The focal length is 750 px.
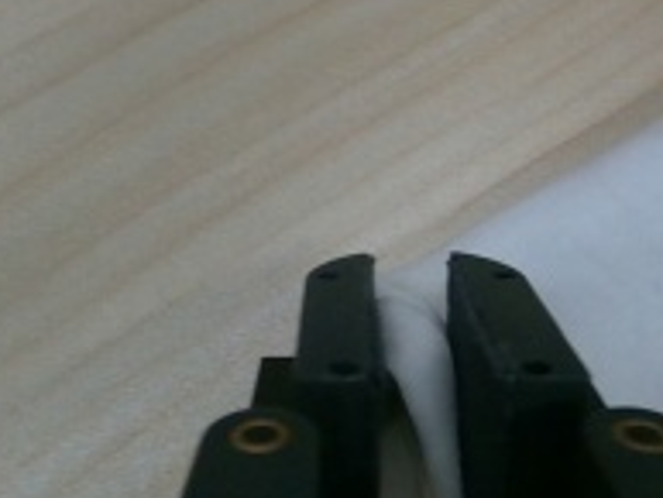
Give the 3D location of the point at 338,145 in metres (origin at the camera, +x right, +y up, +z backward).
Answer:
(0.001, 0.018, -0.129)

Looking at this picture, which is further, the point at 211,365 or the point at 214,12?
the point at 214,12

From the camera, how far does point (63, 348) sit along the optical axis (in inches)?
4.37

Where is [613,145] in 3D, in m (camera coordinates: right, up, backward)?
(0.051, 0.019, -0.133)

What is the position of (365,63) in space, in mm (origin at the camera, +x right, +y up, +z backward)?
(6, 34, -137)

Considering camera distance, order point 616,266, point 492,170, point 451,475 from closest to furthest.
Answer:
point 451,475, point 616,266, point 492,170

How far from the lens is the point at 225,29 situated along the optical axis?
0.137 metres

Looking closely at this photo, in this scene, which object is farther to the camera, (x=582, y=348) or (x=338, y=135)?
(x=338, y=135)

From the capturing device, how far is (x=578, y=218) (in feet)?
0.361

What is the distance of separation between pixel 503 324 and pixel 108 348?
0.201ft

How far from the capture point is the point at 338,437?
0.234ft

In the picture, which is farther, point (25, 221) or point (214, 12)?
point (214, 12)

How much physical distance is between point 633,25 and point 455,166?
0.172 ft

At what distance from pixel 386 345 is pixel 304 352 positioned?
1.8cm

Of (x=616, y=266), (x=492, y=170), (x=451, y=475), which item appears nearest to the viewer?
(x=451, y=475)

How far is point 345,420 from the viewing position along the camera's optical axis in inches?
2.80

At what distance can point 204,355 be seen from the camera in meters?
0.112

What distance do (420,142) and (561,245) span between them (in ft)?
0.112

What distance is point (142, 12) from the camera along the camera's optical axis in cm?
13.7

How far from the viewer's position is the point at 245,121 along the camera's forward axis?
13.0 cm

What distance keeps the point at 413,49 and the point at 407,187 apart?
3.0 centimetres

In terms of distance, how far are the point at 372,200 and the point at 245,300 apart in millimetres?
27

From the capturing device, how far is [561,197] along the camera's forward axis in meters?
0.115
